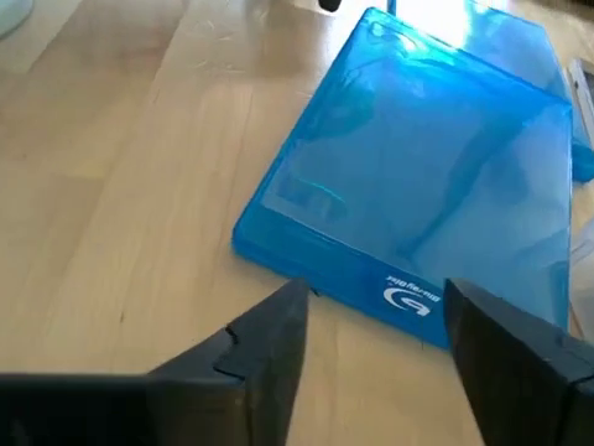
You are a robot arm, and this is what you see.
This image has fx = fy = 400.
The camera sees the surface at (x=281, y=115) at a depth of 205 millimeters.
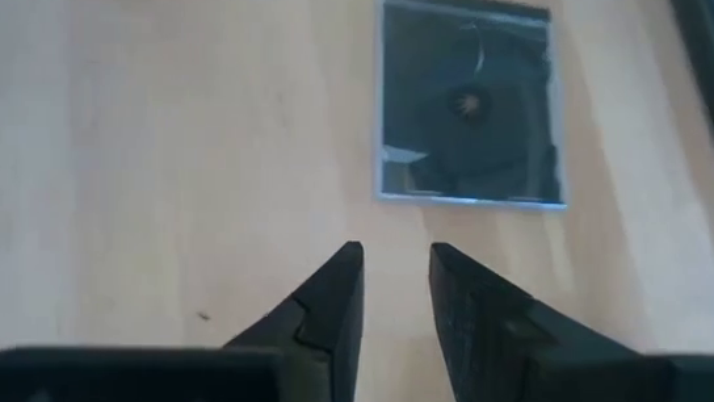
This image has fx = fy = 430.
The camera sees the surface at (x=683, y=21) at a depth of 336 millimeters.
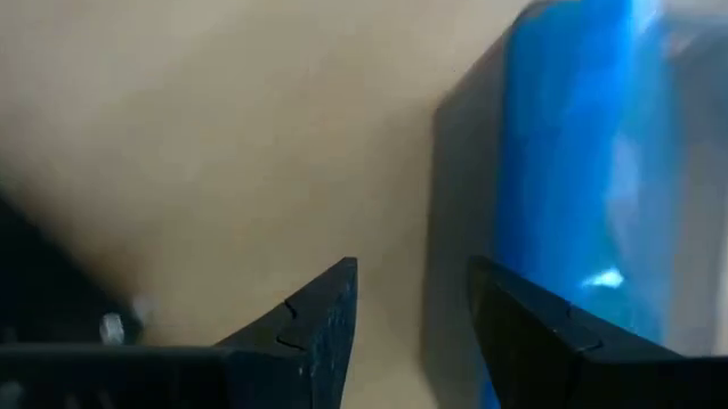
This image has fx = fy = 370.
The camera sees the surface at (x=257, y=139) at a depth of 189 millimeters.
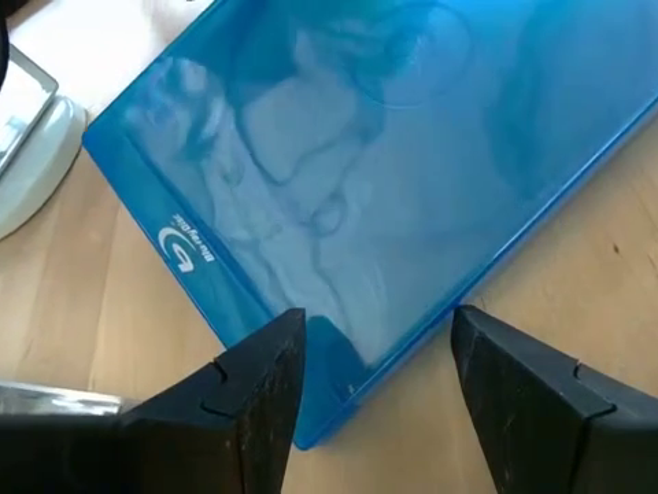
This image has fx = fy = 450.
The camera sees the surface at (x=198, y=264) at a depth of 147 millimeters.
